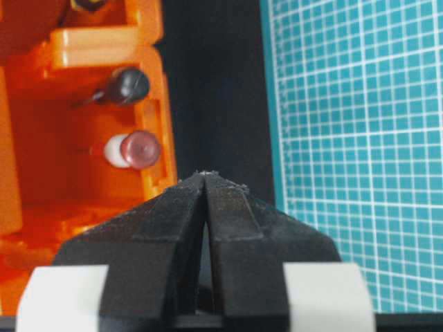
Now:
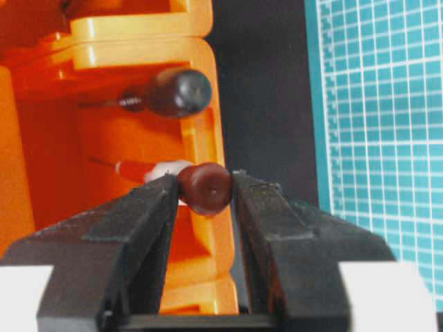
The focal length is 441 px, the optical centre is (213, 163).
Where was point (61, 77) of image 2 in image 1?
[45, 77]
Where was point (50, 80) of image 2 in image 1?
[37, 80]
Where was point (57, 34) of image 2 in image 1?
[44, 43]
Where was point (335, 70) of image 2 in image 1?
[285, 76]
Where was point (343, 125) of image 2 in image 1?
[292, 123]
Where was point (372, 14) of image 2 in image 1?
[313, 27]
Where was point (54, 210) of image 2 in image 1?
[45, 193]
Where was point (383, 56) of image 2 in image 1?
[321, 63]
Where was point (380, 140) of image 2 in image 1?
[320, 135]
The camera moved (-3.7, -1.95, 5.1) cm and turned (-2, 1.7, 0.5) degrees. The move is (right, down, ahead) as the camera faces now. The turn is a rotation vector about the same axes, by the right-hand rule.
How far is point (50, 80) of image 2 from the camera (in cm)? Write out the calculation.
In image 1: (37, 80)
Lens distortion: small
Corrected for the turn = (37, 80) rotated by (2, -1.7, -0.5) degrees = (19, 64)
Parallax in x = 19 − 50 = -31 px
Pixels from centre = 19 − 213 = -194 px
Depth = (focal length × move right − pixels from centre × move ahead) / parallax = (441 × (-3.7) − (-194) × 5.1) / (-31) = (-1631.7 − (-989.4)) / (-31) = -642.3 / (-31) = 20.7 cm
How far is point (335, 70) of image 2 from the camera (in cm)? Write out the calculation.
In image 1: (285, 76)
Lens distortion: small
Corrected for the turn = (285, 76) rotated by (2, -1.7, -0.5) degrees = (271, 60)
Parallax in x = 271 − 335 = -64 px
Pixels from centre = 271 − 213 = 58 px
Depth = (focal length × move right − pixels from centre × move ahead) / parallax = (441 × (-3.7) − 58 × 5.1) / (-64) = (-1631.7 − 295.8) / (-64) = -1927.5 / (-64) = 30.1 cm
